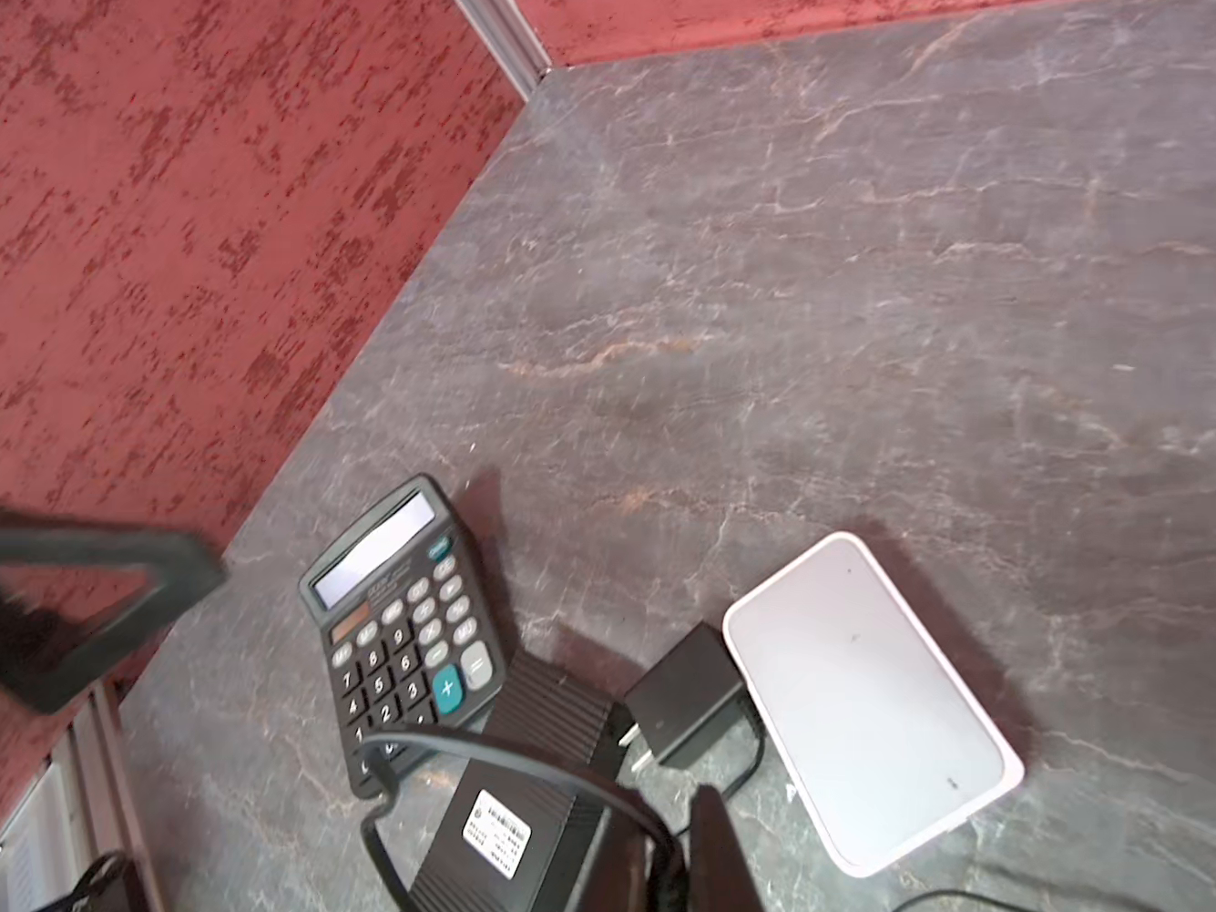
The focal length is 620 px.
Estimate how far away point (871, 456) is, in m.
0.291
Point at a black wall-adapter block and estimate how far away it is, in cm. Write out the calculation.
Pixel: (685, 696)
Edge pixels: (645, 740), (731, 660)
Apparent span = √((731 − 645)² + (740 − 660)²) = 117 px
Physical span ≈ 4.9 cm
Depth = focal length × physical span ÷ apparent span = 620 × 4.9 ÷ 117 = 26.0 cm
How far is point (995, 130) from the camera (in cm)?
33.4
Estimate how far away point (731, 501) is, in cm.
31.9
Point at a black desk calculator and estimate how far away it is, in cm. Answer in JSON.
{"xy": [403, 625], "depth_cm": 36.8}
